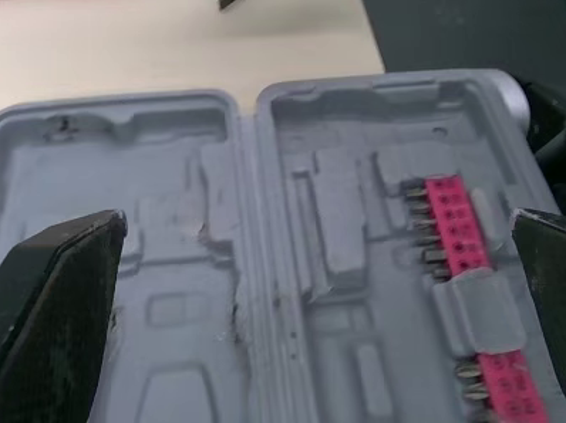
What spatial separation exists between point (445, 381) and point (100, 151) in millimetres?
176

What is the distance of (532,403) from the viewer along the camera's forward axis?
0.629ft

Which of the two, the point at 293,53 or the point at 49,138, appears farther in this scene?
the point at 293,53

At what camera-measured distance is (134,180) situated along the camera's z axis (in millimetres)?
248

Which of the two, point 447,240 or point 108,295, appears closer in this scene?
point 108,295

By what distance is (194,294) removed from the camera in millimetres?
219

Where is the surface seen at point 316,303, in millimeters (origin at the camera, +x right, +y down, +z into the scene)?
(13, 35, 216)

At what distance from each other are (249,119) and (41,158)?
9.7 cm

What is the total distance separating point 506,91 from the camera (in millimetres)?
314

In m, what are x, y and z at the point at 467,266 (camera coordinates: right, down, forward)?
(0.072, 0.021, 0.221)

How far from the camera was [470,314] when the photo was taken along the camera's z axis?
0.21 metres

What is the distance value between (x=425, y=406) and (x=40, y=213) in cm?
17.0

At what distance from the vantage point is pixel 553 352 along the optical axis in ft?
0.30

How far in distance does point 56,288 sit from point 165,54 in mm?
258

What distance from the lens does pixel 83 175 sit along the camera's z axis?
9.78 inches

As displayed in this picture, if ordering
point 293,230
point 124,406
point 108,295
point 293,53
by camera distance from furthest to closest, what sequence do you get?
point 293,53, point 293,230, point 124,406, point 108,295

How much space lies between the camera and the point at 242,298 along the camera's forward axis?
0.21 metres

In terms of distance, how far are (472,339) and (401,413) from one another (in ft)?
0.12

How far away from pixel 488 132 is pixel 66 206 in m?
0.19

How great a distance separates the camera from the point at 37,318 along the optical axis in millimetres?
64

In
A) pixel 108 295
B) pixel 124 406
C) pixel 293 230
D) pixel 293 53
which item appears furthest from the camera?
pixel 293 53

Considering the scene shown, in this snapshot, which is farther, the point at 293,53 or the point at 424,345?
the point at 293,53

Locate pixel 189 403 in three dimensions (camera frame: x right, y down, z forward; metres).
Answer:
(-0.032, 0.066, 0.197)
